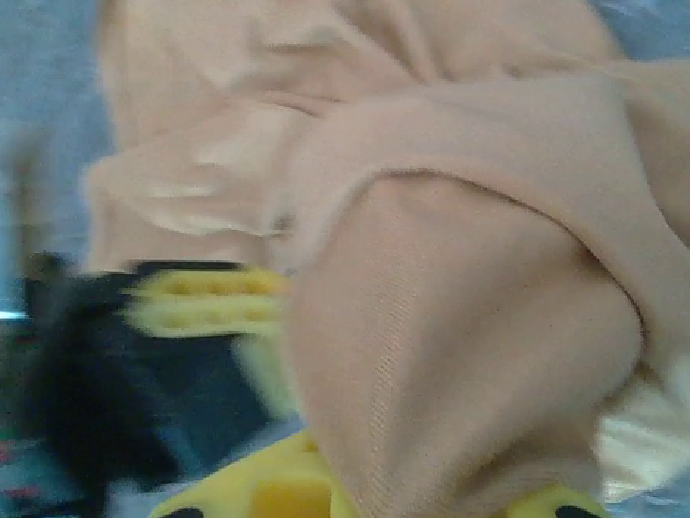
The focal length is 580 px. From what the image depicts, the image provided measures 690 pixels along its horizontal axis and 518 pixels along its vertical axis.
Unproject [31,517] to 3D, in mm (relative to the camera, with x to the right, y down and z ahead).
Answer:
(-87, 72, 168)

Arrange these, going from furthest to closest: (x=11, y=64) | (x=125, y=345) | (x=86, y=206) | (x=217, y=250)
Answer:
(x=11, y=64), (x=86, y=206), (x=217, y=250), (x=125, y=345)

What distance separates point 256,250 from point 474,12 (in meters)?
0.169

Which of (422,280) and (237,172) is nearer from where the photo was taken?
(422,280)

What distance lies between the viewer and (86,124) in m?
0.432

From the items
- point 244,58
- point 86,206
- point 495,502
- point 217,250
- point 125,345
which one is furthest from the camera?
point 86,206

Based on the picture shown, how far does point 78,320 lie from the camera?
0.571 feet

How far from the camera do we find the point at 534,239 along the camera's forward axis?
0.082 m

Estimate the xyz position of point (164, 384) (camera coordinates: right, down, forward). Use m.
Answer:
(-0.049, 0.034, 0.162)

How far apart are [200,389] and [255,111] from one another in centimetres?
16.7

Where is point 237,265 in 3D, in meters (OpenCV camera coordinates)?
(-0.038, 0.002, 0.209)

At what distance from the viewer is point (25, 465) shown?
0.160 meters

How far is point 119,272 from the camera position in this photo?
0.646ft

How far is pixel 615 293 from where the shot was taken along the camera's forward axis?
83 millimetres

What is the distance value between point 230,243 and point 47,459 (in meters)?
0.185

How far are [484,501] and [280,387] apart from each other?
0.407 ft

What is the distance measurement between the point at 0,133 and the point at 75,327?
2.30 inches

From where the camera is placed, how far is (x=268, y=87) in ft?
1.001

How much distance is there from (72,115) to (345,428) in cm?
44.7

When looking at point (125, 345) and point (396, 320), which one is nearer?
point (396, 320)

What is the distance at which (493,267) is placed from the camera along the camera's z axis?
0.078 meters

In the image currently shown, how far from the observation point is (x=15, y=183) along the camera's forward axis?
13.8 cm

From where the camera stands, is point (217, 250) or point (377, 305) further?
point (217, 250)
